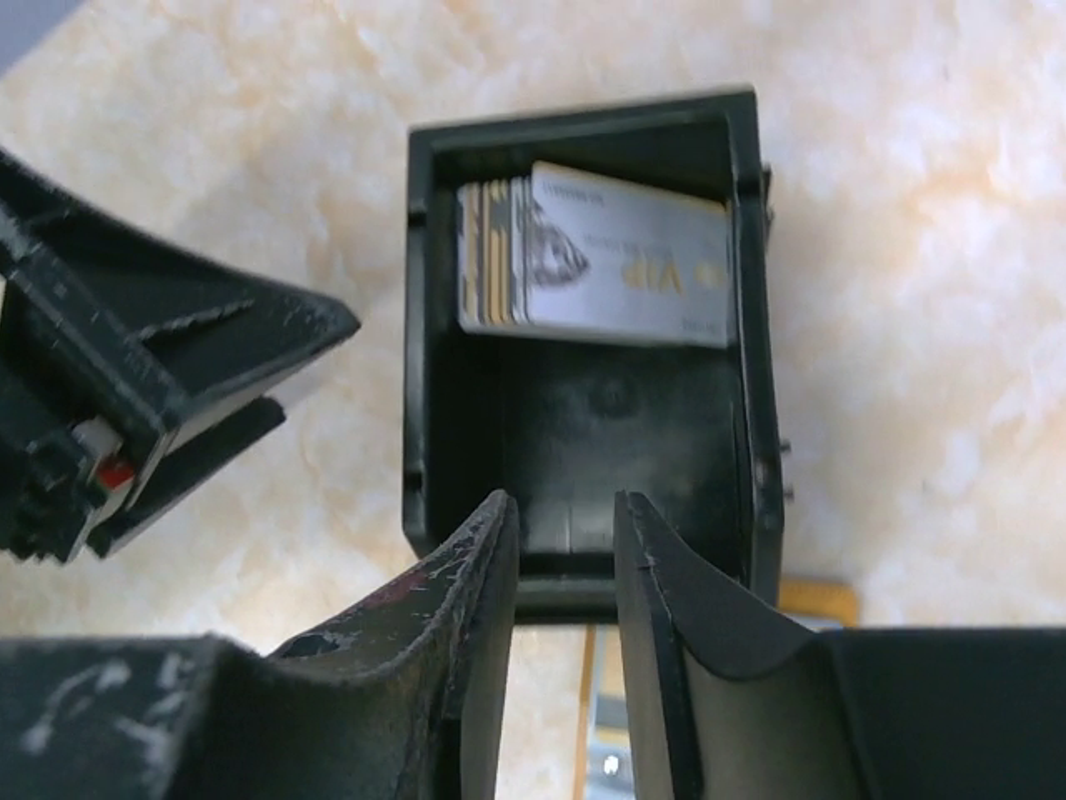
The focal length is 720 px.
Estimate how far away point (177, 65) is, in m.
0.367
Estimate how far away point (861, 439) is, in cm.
28.5
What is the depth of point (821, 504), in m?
0.286
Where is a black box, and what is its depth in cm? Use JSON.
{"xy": [563, 424], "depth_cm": 30.7}
